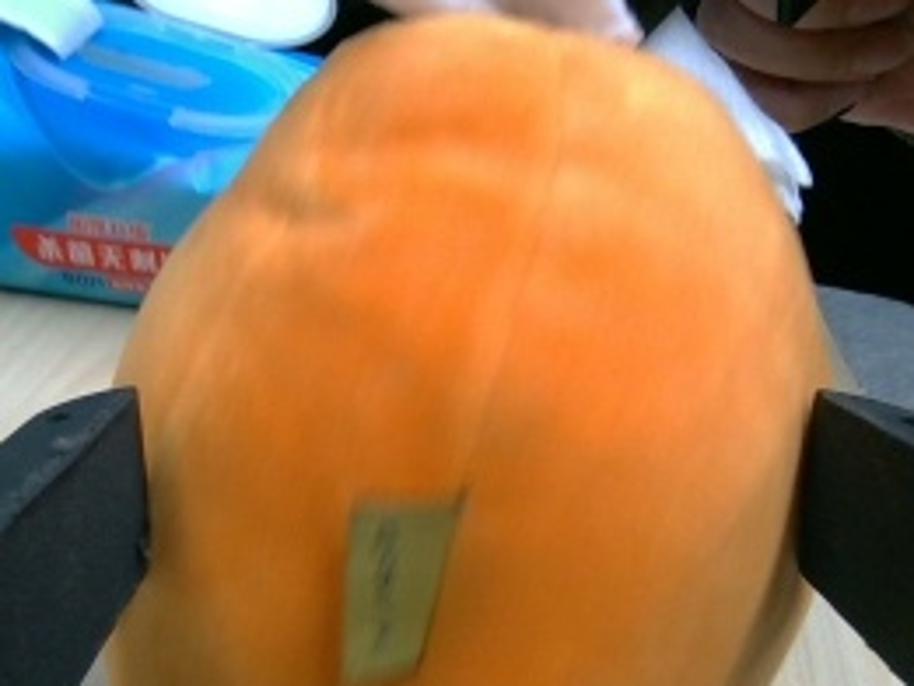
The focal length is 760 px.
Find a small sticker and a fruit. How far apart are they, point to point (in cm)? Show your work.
Small sticker: at (397, 586), depth: about 7.8 cm
Fruit: at (467, 411), depth: about 7.7 cm
Gap across the image: about 2.0 cm
Depth gap = 7.8 - 7.7 = 0.1 cm
Total distance = sqrt(gap across the image^2 + depth gap^2) = sqrt(2.0^2 + 0.1^2) = 2.0 cm
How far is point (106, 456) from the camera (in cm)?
8.0
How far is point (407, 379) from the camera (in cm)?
7.8
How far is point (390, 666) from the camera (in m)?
0.080
